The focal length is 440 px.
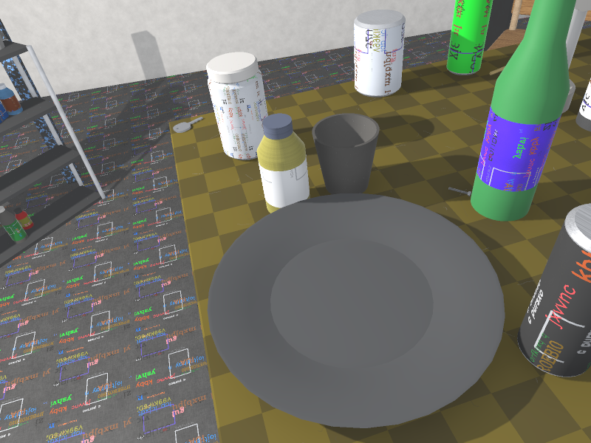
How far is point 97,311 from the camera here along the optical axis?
5.192ft

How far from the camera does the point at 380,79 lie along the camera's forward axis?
672mm

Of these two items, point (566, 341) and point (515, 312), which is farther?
point (515, 312)

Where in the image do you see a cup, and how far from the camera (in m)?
(346, 161), 0.476 m

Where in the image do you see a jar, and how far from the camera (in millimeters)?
[238, 102], 537 millimeters

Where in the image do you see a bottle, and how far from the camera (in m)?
(282, 163), 0.453 m

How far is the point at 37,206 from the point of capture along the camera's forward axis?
6.875 feet

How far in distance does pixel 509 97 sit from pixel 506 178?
8.3 cm

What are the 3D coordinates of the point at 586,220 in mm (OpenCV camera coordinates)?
(178, -1, 271)

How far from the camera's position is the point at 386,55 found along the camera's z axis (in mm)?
648

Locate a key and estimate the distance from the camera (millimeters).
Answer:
[185,125], 681 millimeters

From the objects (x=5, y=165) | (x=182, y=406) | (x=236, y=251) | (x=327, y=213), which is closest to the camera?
(x=236, y=251)

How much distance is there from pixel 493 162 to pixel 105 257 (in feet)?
5.500

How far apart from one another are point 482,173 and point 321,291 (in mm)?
205

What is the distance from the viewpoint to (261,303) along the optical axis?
1.337ft

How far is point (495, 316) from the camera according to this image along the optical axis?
358 millimetres

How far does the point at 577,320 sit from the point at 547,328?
0.025 m

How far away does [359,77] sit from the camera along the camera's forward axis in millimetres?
688

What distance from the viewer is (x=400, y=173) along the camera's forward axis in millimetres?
544

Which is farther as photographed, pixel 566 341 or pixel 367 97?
pixel 367 97

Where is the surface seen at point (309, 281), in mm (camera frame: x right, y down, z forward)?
(14, 58, 425)
